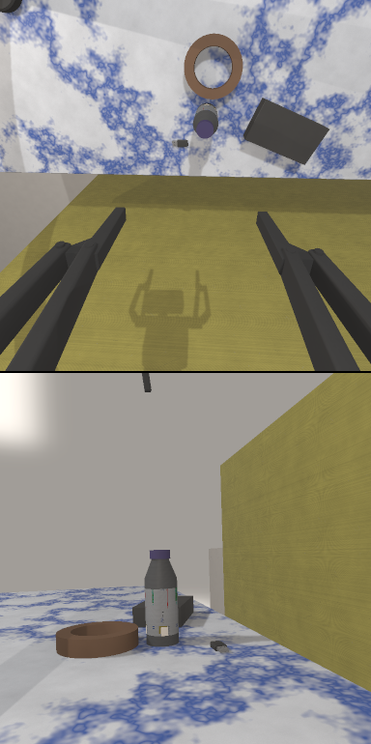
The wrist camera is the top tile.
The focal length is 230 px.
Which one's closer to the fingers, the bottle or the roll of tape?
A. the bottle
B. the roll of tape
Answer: A
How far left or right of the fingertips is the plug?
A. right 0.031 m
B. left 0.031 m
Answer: B
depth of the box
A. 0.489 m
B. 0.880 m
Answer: A
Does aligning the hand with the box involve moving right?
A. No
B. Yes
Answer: B
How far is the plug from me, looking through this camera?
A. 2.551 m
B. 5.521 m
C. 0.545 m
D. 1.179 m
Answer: C
